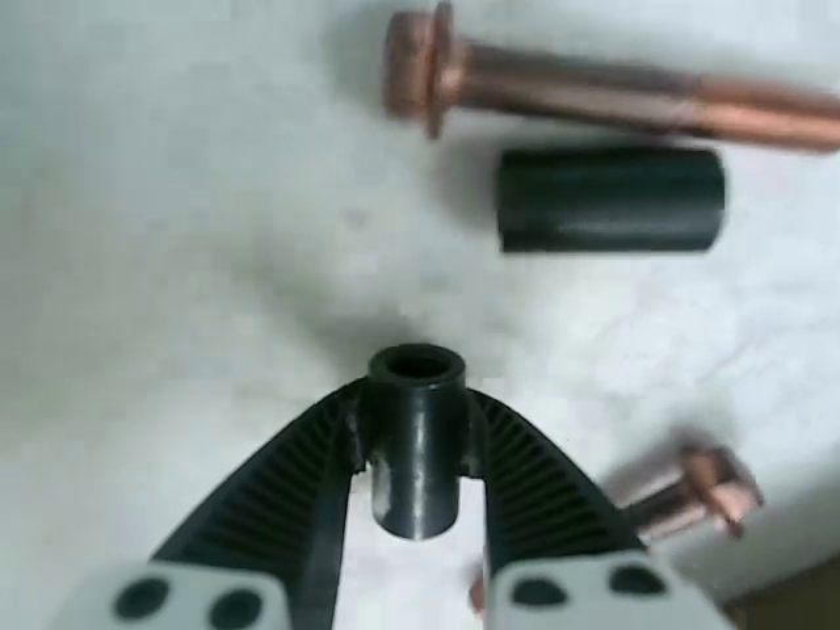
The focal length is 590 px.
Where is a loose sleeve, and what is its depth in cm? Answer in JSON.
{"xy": [610, 197], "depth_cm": 9.4}
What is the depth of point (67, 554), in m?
0.142
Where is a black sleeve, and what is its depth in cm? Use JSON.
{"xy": [418, 460], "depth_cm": 11.1}
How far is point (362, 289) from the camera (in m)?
0.110
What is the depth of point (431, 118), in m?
0.093
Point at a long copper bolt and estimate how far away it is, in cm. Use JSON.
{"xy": [604, 92], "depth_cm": 9.2}
